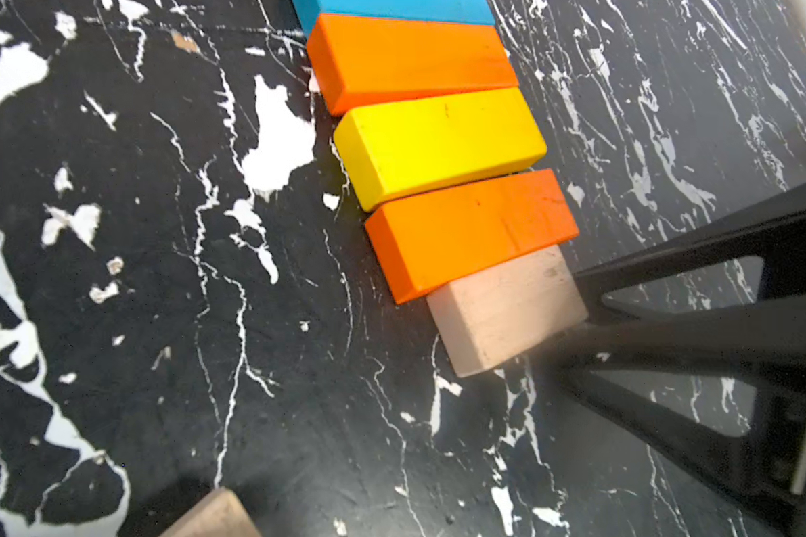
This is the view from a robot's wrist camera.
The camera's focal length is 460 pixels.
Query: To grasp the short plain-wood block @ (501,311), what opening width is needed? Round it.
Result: 3 cm.
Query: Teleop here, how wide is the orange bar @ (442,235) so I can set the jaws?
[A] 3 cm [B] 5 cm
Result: A
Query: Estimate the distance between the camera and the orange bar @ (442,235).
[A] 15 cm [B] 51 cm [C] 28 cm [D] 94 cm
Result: A
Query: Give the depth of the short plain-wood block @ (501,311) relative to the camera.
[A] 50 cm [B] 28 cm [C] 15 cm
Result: C
